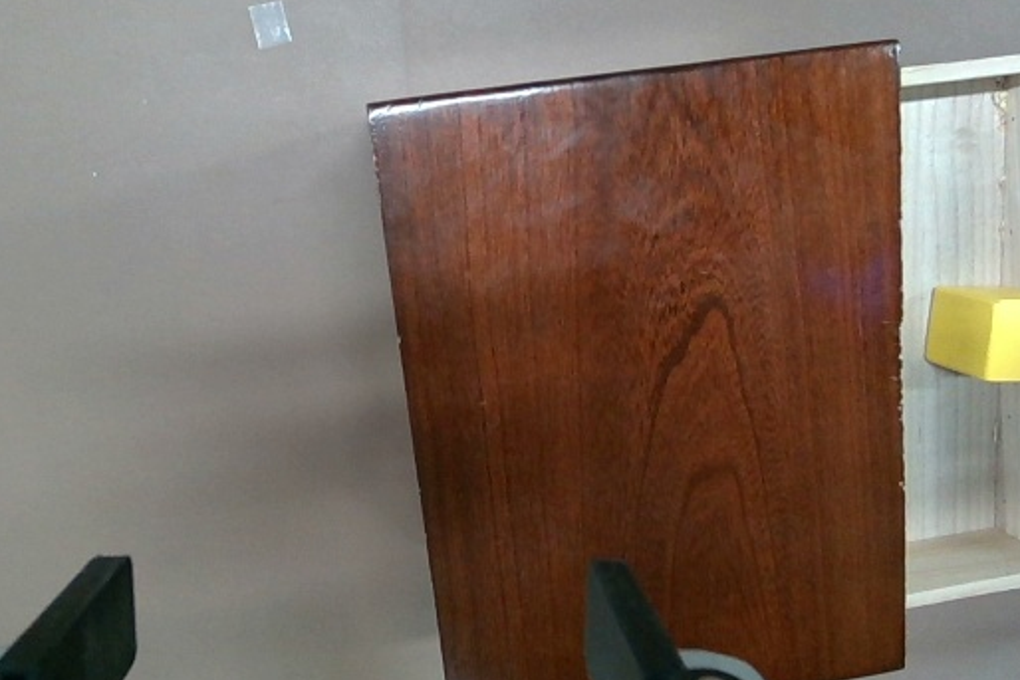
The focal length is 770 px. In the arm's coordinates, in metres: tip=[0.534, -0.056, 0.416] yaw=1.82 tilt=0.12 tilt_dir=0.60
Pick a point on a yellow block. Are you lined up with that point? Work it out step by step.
Yellow block: pixel (985, 328)
Spot straight below the gripper: (373, 259)
Gap right in the picture ≈ 0.359 m
Gap up in the picture ≈ -0.026 m
Picture right, in the arm's axes = (cos(yaw), sin(yaw)) = (cos(1.82), sin(1.82)) = (-0.247, 0.969)
Picture up, in the arm's axes = (-sin(yaw), cos(yaw)) = (-0.969, -0.247)
Move = gap right × picture right + gap up × picture up = 0.359 × (-0.247, 0.969) + (-0.026) × (-0.969, -0.247) = (-0.063, 0.354) m
Goal = tip + move = (0.534, -0.056) + (-0.063, 0.354) = (0.471, 0.298) m
Distance to move = √((-0.063)² + 0.354²) = 0.360 m
Lined up (within 0.02 m)? 0.360 ≥ 0.02, so no
